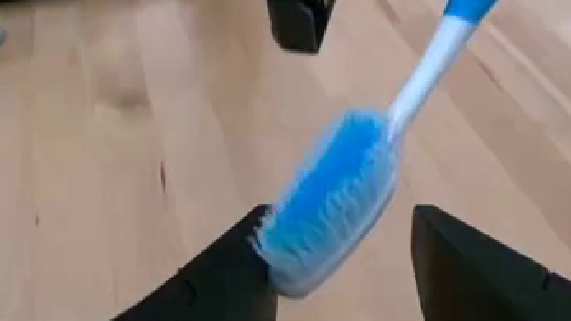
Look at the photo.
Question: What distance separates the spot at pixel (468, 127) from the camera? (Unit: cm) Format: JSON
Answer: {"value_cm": 41.7}

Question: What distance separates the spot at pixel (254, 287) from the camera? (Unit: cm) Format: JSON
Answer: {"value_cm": 7.3}

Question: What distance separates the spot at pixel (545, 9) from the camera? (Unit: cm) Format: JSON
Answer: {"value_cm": 51.9}

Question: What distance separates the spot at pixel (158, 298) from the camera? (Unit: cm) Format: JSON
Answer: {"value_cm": 6.7}

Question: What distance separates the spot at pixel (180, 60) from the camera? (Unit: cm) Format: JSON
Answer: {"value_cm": 48.1}

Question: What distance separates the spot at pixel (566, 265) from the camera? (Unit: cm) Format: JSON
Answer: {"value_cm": 33.5}

